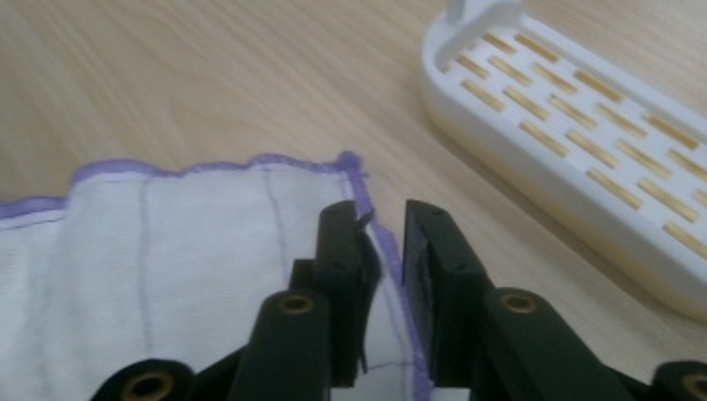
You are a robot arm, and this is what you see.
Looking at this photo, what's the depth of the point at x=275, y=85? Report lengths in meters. Around 0.214 meters
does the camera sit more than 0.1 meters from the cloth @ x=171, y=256 Yes
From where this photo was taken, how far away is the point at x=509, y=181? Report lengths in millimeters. Around 178 millimeters
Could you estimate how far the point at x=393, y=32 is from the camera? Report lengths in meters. Around 0.222 meters
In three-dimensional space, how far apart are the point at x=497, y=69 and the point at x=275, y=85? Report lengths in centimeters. Around 10.5 centimeters
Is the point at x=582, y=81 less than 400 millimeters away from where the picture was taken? Yes
